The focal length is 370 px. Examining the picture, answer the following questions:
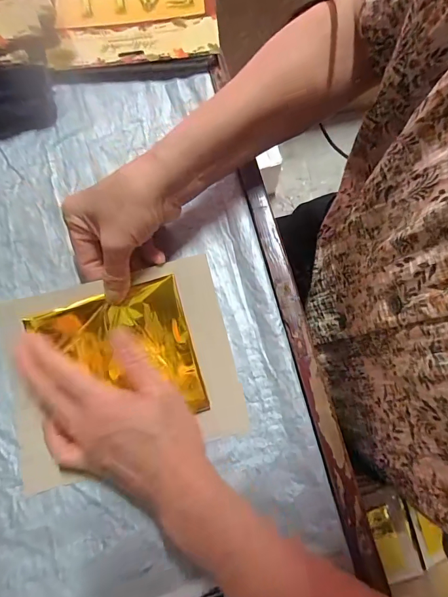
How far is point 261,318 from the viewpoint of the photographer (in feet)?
1.131

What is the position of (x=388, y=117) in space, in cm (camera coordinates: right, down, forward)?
(14.3, -15.6, 29.9)

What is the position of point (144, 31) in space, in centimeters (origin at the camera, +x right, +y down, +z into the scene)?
(-8.5, -29.7, 40.3)

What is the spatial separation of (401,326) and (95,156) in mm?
344

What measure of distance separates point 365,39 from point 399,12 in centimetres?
3.4

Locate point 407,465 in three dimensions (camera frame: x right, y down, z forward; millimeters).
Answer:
(136, 122, 263)

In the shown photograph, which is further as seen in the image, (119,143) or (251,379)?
(119,143)

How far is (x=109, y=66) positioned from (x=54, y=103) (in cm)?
7.3

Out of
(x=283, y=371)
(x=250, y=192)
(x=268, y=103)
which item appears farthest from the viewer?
(x=250, y=192)

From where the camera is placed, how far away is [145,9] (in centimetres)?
41.0

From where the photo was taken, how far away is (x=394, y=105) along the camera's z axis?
28.4 centimetres

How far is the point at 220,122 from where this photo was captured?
292mm

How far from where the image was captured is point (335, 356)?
0.370 meters

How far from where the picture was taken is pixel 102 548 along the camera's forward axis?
0.314 meters

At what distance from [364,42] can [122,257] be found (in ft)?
0.862

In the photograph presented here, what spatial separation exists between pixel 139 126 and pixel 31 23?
0.144 m

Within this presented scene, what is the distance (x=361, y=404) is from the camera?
0.332 metres

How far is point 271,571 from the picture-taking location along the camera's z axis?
29.4 cm

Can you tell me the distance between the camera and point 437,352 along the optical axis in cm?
21.9

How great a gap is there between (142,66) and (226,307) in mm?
282

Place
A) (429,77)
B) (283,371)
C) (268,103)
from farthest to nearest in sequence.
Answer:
(283,371), (268,103), (429,77)

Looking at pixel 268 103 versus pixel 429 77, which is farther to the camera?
pixel 268 103

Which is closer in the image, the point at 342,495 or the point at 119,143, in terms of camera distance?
the point at 342,495
